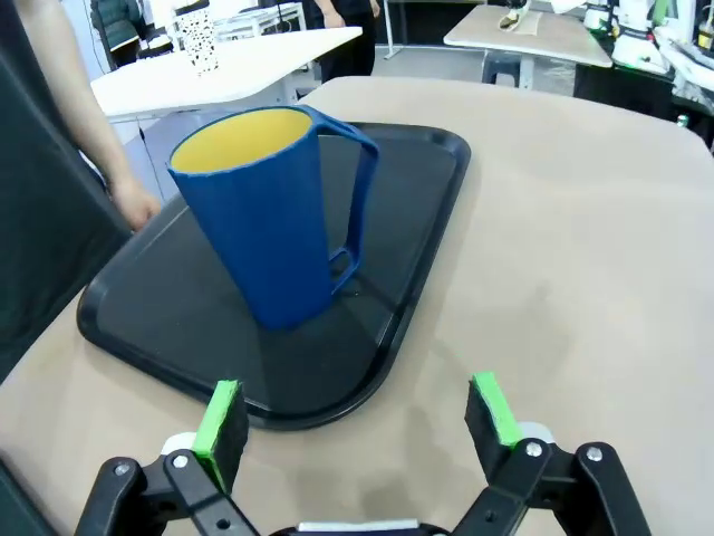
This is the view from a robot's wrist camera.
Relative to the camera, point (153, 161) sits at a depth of 259.5 cm.
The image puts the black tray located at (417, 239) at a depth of 29.5 cm.
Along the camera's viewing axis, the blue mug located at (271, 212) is 18.4 cm out.
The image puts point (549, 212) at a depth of 30.8 cm.
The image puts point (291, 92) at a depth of 94.2 cm.
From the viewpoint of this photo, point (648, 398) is 18.2 cm away.
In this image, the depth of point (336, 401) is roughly 20.9 cm.
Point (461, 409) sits 20.1 cm from the camera.
